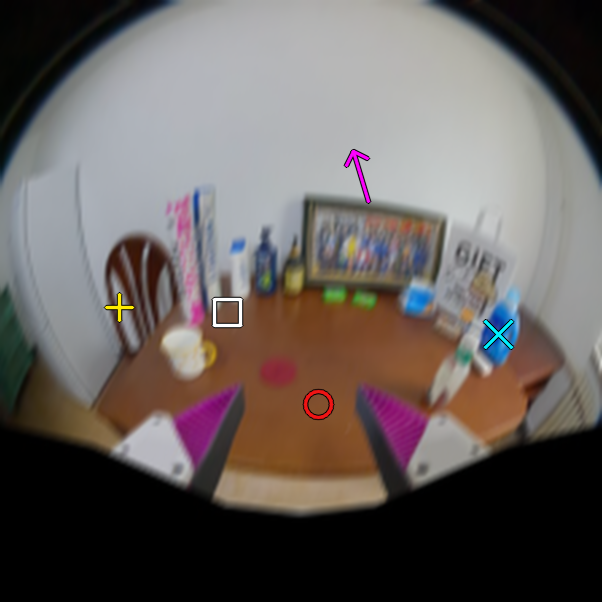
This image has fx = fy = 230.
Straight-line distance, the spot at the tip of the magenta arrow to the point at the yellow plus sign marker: 49.8 in.
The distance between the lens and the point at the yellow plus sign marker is 35.3 in.
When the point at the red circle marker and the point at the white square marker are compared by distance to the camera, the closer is the point at the red circle marker.
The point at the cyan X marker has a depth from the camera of 21.4 in.
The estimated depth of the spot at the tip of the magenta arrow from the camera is 29.8 in.
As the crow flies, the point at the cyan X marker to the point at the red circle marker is 24.1 in.
